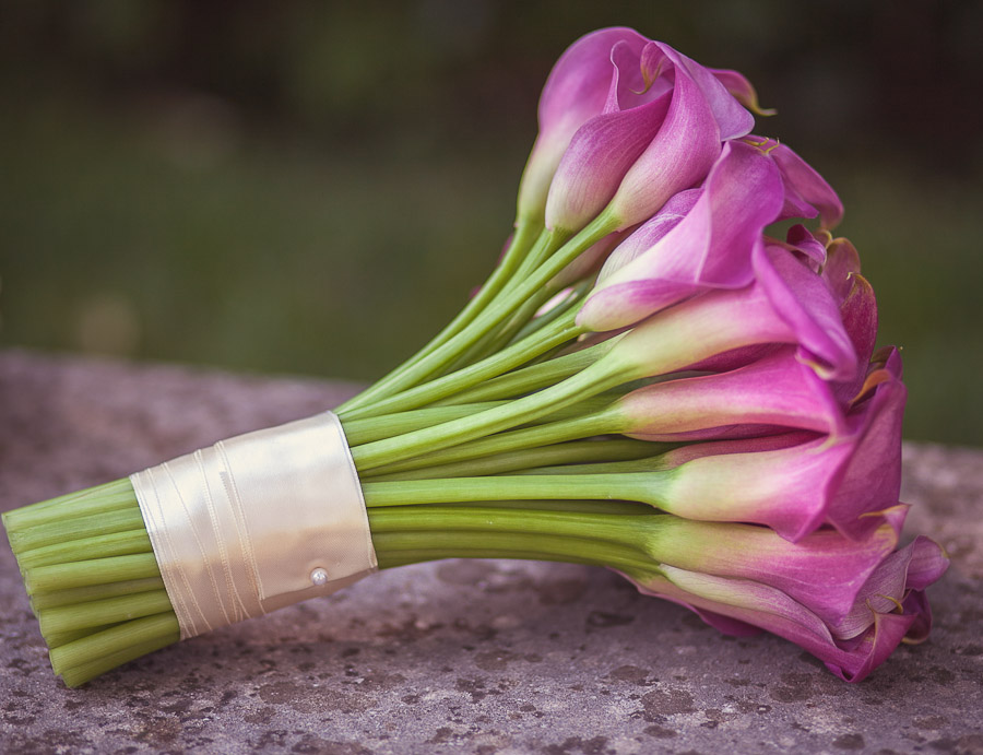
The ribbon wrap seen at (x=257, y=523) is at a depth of 19.0 in.
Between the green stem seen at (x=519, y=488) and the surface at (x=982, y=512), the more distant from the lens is the surface at (x=982, y=512).
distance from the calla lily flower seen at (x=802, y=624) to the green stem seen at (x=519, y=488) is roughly 3.8 in
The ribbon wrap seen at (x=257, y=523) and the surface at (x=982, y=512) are 11.9 in apart.
